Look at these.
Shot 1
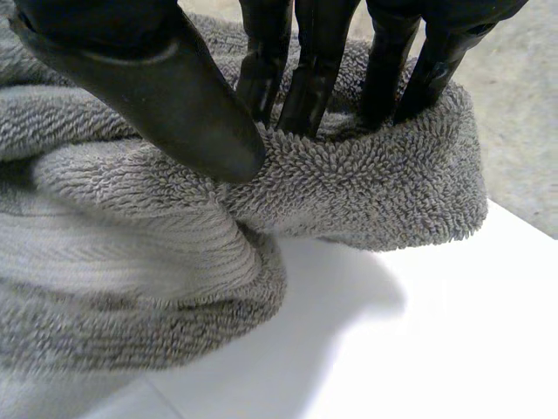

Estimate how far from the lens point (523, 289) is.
355 mm from the camera.
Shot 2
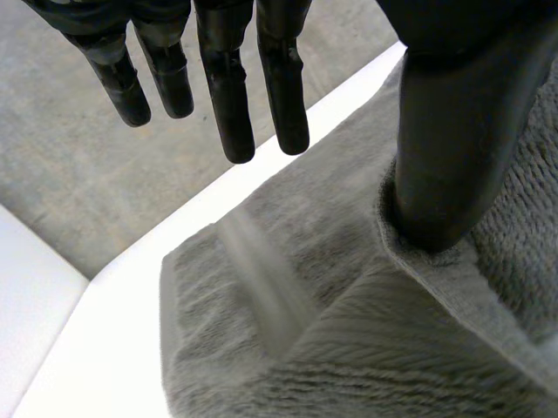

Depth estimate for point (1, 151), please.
554 mm, roughly.
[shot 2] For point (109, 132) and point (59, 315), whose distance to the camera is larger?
Point (109, 132) lies farther out.
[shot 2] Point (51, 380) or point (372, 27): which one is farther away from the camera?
That's point (372, 27).
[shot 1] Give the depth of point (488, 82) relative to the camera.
It's roughly 490 mm from the lens.
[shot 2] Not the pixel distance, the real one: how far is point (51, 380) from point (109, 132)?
approx 389 mm
